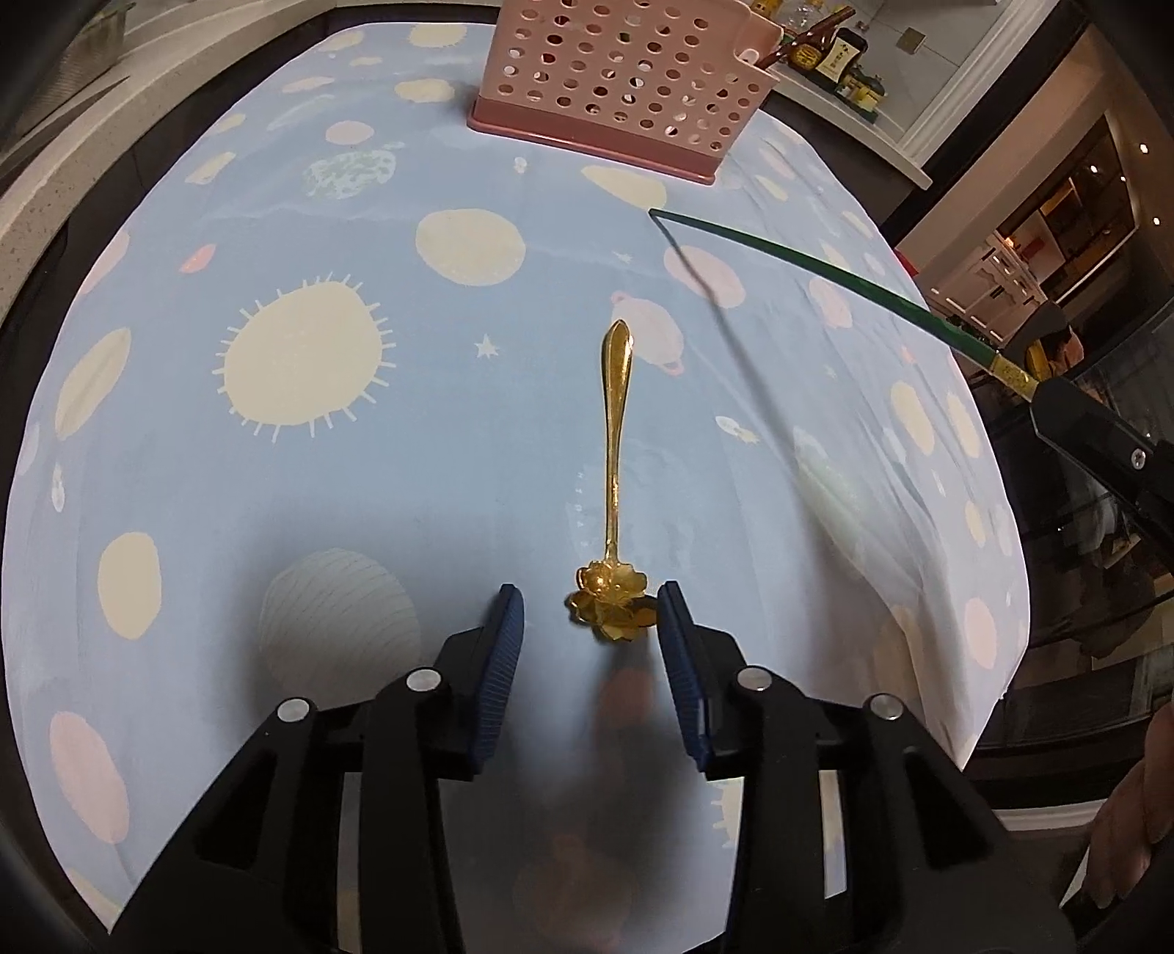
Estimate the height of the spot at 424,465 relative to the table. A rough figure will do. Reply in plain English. The spot at 424,465 is 0 millimetres above the table.
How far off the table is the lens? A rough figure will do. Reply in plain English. The lens's height over the table is 130 millimetres.
